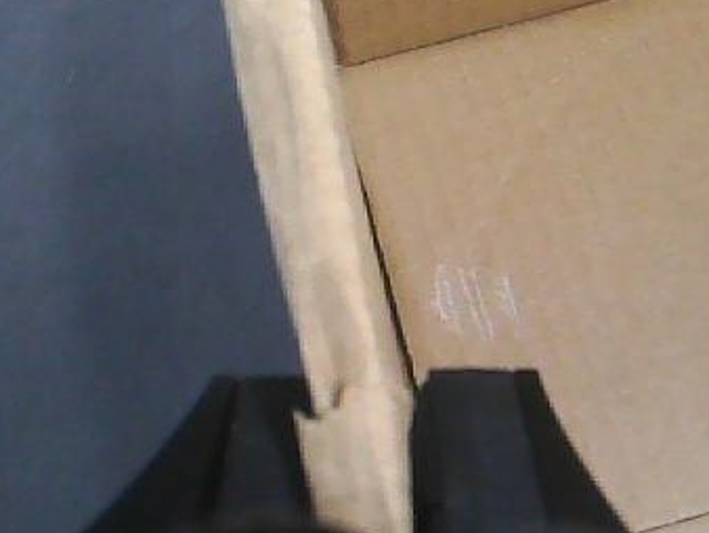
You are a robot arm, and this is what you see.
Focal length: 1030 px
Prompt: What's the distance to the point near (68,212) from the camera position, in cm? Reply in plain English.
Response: From the viewpoint of this photo, the point near (68,212) is 54.0 cm away.

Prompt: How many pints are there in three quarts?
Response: Six pints

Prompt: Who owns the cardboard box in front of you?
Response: I can't tell from the photo who owns the cardboard box.

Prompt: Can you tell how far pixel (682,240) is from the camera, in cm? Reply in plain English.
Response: Pixel (682,240) sits 30.3 cm from the camera.

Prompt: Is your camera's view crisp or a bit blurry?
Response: A bit blurry

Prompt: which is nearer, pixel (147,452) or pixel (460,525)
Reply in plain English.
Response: Of pixel (147,452) and pixel (460,525), nearest the camera position is pixel (460,525).

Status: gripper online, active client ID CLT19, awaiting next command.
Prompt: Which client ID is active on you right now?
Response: CLT19

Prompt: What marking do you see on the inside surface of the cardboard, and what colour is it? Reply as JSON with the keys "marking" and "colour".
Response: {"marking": "scratchy lines", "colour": "white"}

